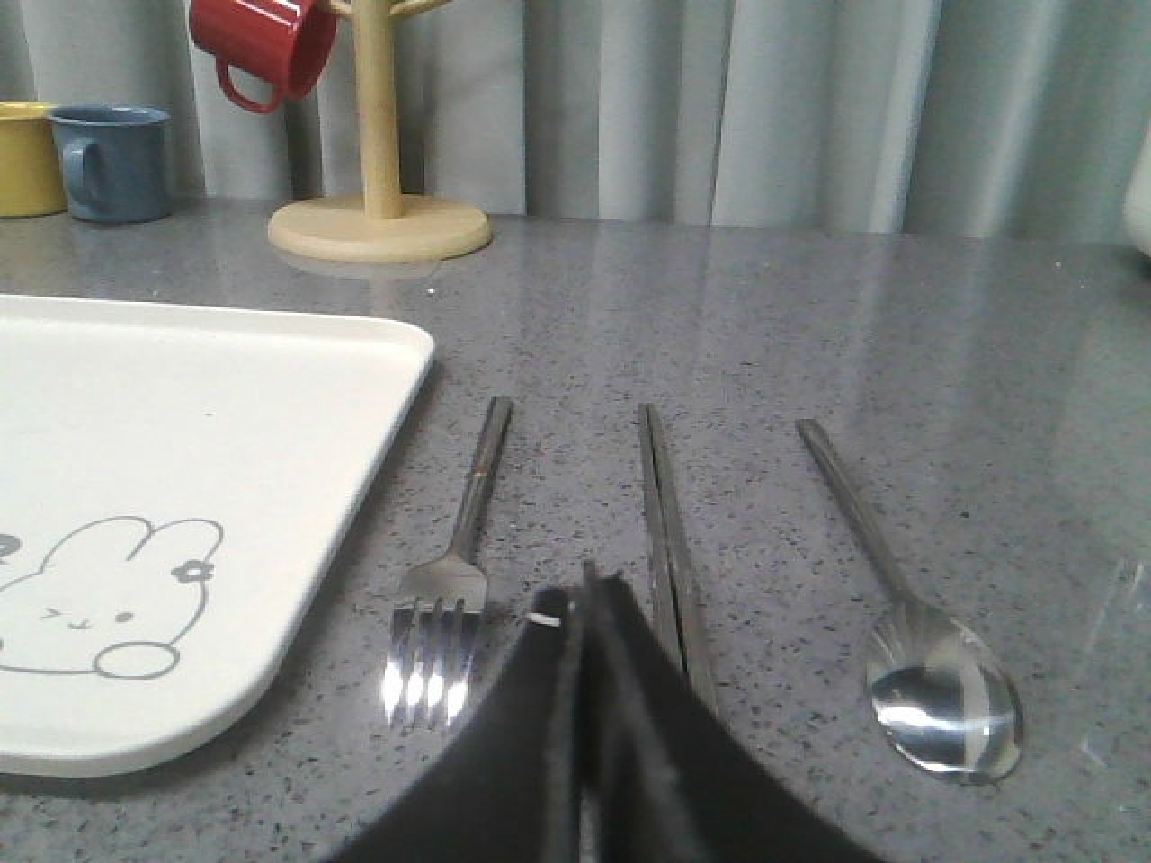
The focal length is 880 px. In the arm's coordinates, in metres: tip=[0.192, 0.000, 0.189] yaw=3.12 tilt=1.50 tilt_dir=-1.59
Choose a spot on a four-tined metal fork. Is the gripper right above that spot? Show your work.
Four-tined metal fork: at (452, 583)
Going straight down, the gripper lands: below the image
Error right in the image ≈ -0.037 m
Error up in the image ≈ 0.107 m
Image right, in the arm's axes = (cos(yaw), sin(yaw)) = (cos(3.12), sin(3.12)) = (-1.000, 0.022)
Image up, in the arm's axes = (-sin(yaw), cos(yaw)) = (-0.022, -1.000)
Move = error right × image right + error up × image up = -0.037 × (-1.000, 0.022) + 0.107 × (-0.022, -1.000) = (0.035, -0.108) m
Goal = tip + move = (0.192, 0.000) + (0.035, -0.108) = (0.227, -0.108) m
Length of the move = √(0.035² + (-0.108)²) = 0.114 m
Lined up (within 0.02 m)? 0.114 ≥ 0.02, so no
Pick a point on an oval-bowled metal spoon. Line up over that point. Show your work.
Oval-bowled metal spoon: at (916, 621)
Going straight down, the gripper lands: below the image
Error right in the image ≈ 0.093 m
Error up in the image ≈ 0.113 m
Image right, in the arm's axes = (cos(yaw), sin(yaw)) = (cos(3.12), sin(3.12)) = (-1.000, 0.022)
Image up, in the arm's axes = (-sin(yaw), cos(yaw)) = (-0.022, -1.000)
Move = error right × image right + error up × image up = 0.093 × (-1.000, 0.022) + 0.113 × (-0.022, -1.000) = (-0.095, -0.111) m
Goal = tip + move = (0.192, 0.000) + (-0.095, -0.111) = (0.097, -0.111) m
Length of the move = √((-0.095)² + (-0.111)²) = 0.146 m
Lined up before the move (within 0.02 m)? 0.146 ≥ 0.02, so no
